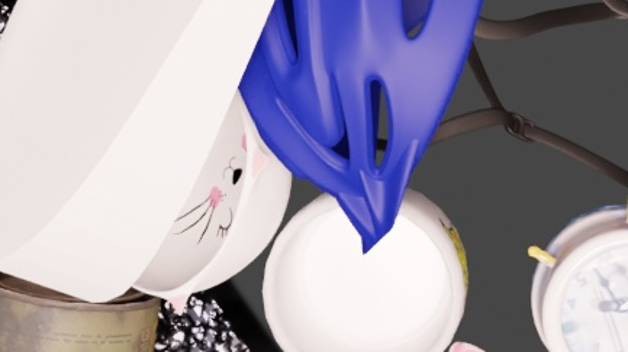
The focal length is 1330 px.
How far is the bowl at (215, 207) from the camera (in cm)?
62.6
